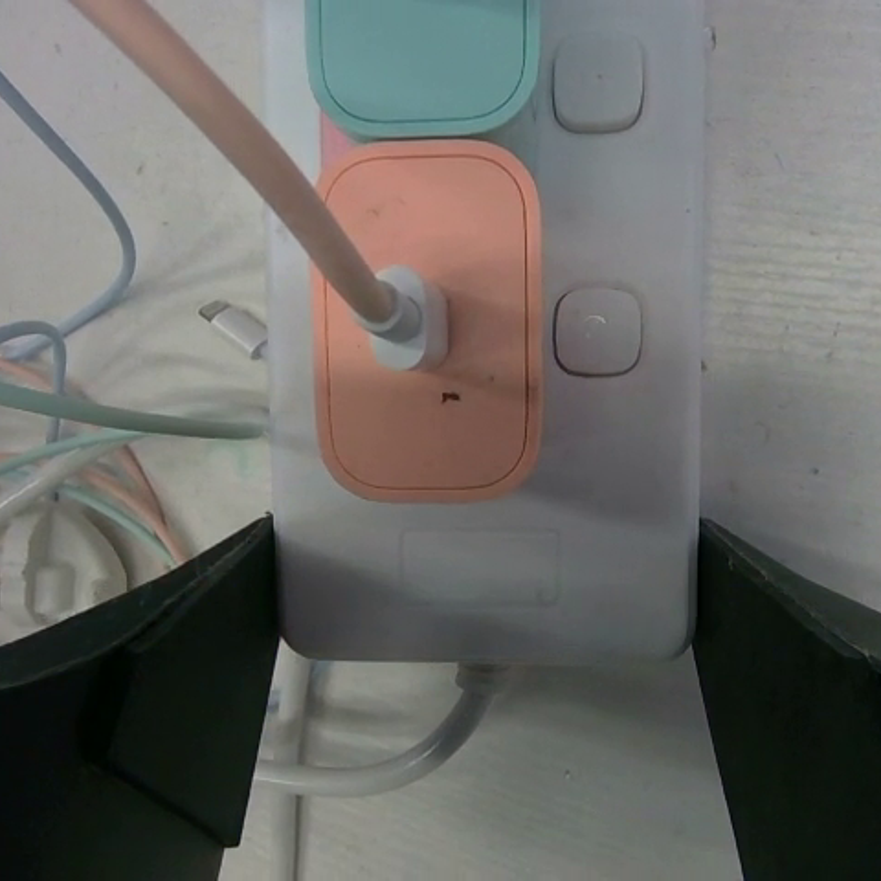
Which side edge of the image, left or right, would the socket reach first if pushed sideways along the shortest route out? Right
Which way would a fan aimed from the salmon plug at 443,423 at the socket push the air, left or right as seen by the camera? Right
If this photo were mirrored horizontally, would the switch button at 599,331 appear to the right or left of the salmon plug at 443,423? Left
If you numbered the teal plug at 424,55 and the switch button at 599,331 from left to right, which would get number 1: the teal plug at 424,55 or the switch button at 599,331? The teal plug
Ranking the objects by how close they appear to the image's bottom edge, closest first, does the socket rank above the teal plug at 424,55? Yes
